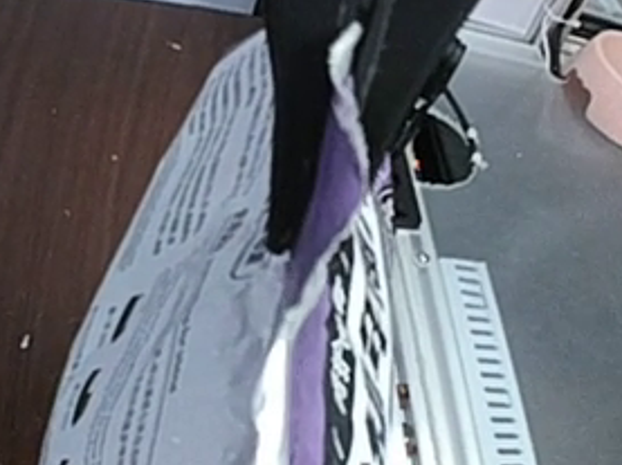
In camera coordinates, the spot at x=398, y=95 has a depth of 4.9 in.
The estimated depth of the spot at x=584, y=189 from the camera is 25.6 in.
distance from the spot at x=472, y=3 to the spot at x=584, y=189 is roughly 22.6 in
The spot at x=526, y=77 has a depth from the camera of 29.4 in.
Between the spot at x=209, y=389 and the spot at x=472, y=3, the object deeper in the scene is the spot at x=209, y=389.
